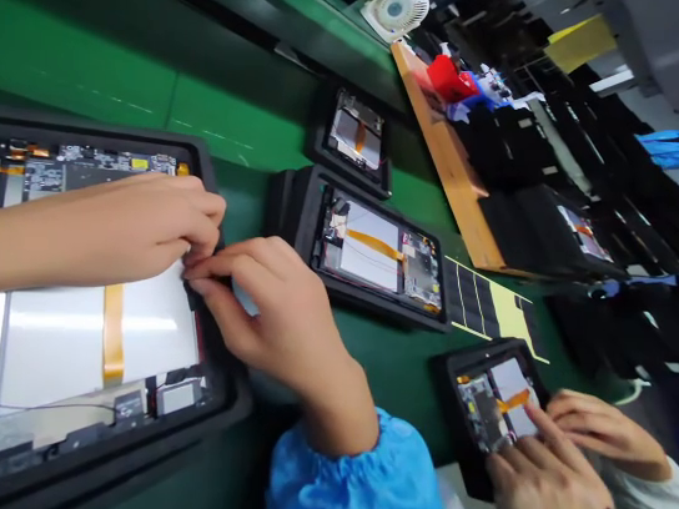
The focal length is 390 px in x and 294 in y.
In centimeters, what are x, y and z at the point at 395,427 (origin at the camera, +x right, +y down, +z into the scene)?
(3.3, 14.3, 31.3)

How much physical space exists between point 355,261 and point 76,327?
25.0 cm

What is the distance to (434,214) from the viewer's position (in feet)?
2.31

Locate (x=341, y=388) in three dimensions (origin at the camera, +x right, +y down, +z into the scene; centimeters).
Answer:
(-0.1, 10.2, 27.5)

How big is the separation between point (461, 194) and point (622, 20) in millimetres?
726

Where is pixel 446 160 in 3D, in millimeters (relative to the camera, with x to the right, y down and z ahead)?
(205, -235, 736)

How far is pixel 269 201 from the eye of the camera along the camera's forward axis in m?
0.38

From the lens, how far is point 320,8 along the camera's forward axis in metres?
0.69

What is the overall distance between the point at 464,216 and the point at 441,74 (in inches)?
21.44

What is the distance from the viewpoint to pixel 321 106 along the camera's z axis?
0.52m

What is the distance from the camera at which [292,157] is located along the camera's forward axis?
0.44m

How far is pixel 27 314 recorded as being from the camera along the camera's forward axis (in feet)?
0.62

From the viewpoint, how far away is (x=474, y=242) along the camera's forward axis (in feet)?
2.34

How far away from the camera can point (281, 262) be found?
252mm

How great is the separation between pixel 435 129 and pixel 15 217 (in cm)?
78.0

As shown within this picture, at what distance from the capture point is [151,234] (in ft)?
0.60
